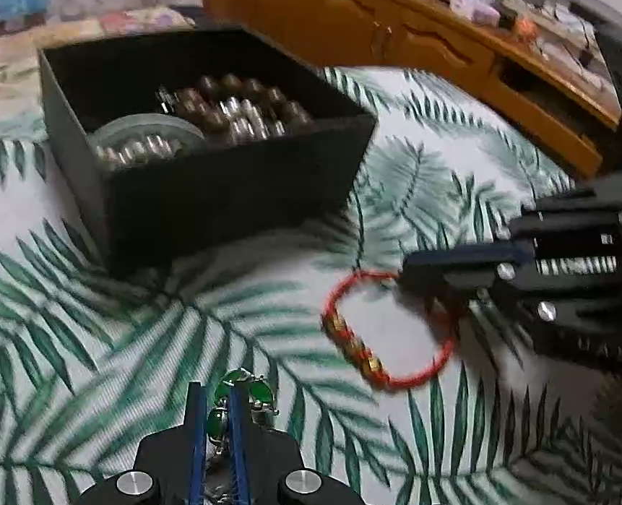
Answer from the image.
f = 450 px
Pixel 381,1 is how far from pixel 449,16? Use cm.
Somewhere around 26 centimeters.
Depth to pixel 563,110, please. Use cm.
I'd say 109 centimeters.
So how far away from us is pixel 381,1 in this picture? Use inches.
Pixel 381,1 sits about 51 inches away.
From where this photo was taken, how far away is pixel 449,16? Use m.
1.16 meters.
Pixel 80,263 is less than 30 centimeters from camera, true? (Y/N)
Y.
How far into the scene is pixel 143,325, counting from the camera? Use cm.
15 centimeters, roughly.
